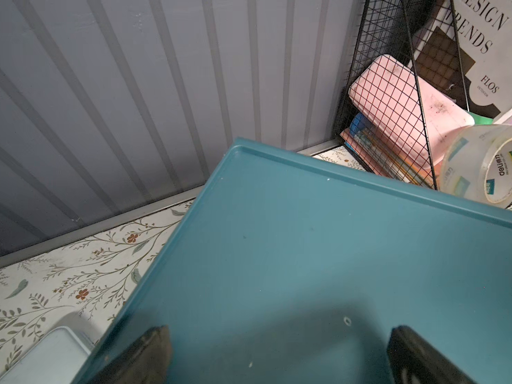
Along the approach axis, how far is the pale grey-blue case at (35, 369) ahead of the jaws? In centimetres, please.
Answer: Around 8.8 centimeters
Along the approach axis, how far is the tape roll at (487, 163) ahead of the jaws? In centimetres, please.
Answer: Around 21.0 centimeters
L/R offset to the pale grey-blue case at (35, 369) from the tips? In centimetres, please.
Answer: 26.4 centimeters left
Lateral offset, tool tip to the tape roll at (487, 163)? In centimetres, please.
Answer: 25.7 centimeters right
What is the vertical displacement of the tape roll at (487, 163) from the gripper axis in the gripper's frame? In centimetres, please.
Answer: 0.4 centimeters up
